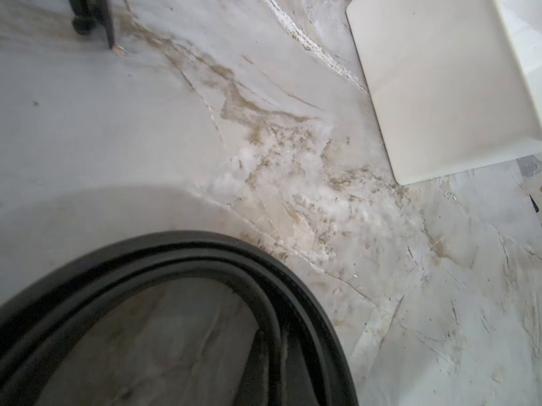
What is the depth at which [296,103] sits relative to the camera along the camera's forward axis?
147 millimetres

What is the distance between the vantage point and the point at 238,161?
4.65 inches

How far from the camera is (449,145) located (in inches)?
5.79

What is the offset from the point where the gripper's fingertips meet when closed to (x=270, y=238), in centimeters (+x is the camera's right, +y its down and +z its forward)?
(0.1, -3.6, 2.4)

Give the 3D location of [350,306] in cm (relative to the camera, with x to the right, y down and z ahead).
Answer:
(4.6, 5.7, 13.4)

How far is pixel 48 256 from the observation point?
75mm

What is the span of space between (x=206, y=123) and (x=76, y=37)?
2.29 inches

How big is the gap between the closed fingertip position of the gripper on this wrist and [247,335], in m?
0.012

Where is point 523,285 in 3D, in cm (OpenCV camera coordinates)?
(28.4, 8.7, 25.9)

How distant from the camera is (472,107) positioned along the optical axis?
0.135m

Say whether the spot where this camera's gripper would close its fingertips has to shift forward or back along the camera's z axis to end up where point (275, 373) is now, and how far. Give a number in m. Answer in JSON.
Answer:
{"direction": "back", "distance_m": 0.026}

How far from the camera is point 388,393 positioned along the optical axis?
134 mm

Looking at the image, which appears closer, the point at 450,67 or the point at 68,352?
the point at 68,352

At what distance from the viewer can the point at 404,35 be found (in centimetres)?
16.1

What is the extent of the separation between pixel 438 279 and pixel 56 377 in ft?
0.758

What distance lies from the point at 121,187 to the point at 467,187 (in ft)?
0.993

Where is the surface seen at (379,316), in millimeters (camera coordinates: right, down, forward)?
(68, 68, 143)

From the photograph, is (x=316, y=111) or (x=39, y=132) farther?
(x=316, y=111)

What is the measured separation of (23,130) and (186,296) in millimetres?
81

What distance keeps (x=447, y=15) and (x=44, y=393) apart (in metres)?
0.245

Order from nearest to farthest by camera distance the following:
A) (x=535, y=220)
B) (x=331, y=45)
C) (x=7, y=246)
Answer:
(x=7, y=246), (x=331, y=45), (x=535, y=220)

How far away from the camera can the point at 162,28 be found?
113mm

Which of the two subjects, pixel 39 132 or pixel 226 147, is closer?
pixel 39 132

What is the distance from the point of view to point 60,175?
3.20 inches

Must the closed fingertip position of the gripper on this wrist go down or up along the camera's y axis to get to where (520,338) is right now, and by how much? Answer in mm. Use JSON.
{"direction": "down", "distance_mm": 74}

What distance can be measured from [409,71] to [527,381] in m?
0.295

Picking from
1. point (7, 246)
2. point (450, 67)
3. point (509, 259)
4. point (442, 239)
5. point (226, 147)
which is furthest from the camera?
point (509, 259)
